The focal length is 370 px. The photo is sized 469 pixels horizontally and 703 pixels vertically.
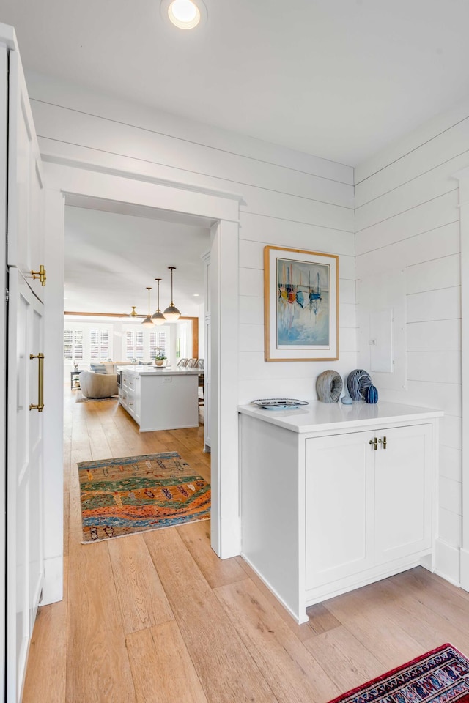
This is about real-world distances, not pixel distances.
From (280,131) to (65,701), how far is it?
9.31 ft

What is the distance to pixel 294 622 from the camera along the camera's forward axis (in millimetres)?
1651

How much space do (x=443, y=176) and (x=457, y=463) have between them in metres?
1.57

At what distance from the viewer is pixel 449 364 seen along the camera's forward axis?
6.56 feet

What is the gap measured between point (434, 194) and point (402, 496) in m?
1.67

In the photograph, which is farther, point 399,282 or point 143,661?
point 399,282

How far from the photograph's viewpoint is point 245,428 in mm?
2143

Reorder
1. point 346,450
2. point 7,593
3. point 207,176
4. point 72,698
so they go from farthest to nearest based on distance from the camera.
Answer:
1. point 207,176
2. point 346,450
3. point 72,698
4. point 7,593

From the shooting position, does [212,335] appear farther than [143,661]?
Yes

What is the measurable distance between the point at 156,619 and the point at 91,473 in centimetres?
226

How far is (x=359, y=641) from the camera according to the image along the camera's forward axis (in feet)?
5.06

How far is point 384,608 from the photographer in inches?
69.0

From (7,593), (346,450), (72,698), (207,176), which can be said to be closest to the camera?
(7,593)

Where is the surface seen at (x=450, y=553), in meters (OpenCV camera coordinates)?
(1.15, 1.07, 1.96)

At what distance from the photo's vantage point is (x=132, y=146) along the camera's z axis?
1971 mm

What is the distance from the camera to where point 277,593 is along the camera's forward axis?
71.3 inches

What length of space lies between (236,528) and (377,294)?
1735 mm

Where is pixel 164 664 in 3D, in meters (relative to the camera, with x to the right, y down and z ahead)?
(-0.27, 1.21, 1.43)

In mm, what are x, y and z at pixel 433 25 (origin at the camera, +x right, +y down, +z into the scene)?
(811, -1328, 1506)

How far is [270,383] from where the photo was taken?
2.31 meters

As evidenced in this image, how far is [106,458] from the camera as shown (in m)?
4.19

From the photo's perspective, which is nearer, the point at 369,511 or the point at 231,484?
the point at 369,511

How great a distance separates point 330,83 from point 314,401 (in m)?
1.75
